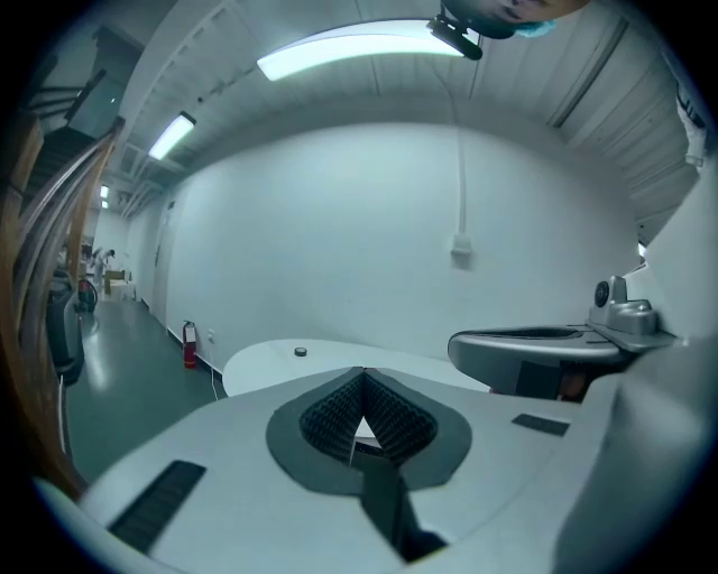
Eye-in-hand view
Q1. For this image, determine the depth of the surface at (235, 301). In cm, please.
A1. The camera is 105cm from the surface at (235, 301).

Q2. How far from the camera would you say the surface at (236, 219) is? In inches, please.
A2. 43in.

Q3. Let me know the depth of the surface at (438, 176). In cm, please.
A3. It's 76cm away.

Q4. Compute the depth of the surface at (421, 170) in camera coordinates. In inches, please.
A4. The camera is 31in from the surface at (421, 170).

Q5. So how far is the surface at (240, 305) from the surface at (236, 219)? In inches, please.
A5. Just about 26in.

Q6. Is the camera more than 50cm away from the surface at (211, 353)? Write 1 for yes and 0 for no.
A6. 1

